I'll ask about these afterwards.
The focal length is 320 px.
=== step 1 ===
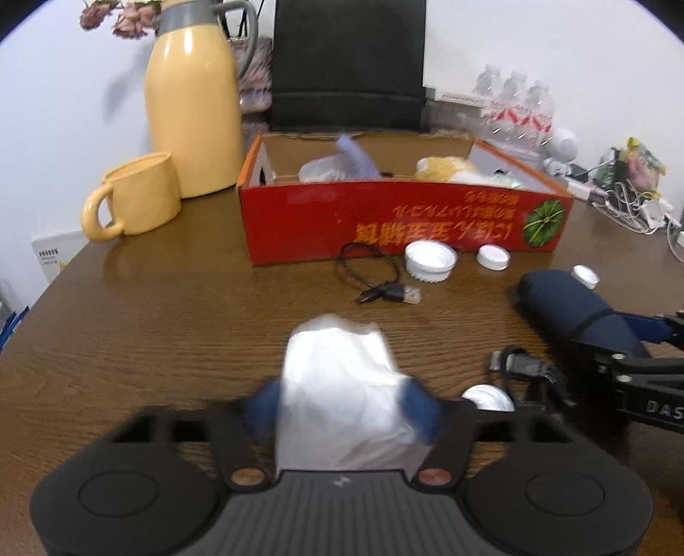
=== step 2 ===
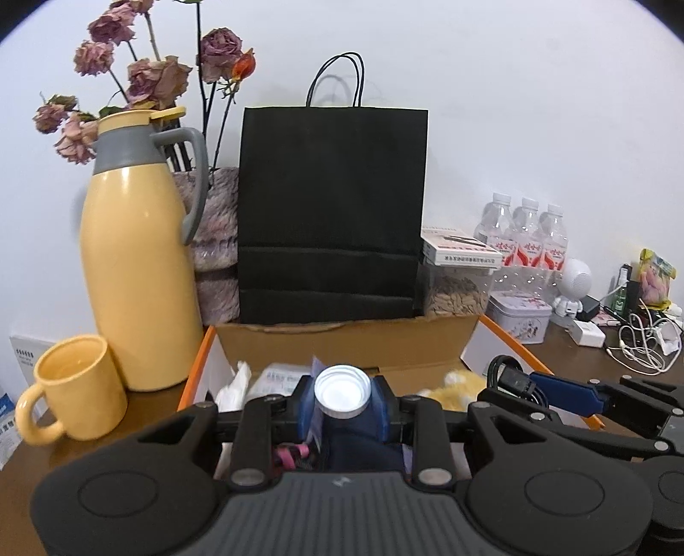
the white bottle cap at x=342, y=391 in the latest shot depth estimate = 141 millimetres
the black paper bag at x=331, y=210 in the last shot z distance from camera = 411 millimetres
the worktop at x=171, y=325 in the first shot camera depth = 205 millimetres
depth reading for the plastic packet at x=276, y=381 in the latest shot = 276 millimetres
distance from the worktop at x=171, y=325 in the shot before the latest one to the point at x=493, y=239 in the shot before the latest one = 288 millimetres
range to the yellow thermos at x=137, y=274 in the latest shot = 275 millimetres
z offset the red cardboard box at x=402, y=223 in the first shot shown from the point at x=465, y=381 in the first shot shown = 75 millimetres
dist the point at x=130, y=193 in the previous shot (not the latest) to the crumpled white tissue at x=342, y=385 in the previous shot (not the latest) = 322 millimetres
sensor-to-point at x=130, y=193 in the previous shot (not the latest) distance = 281 millimetres
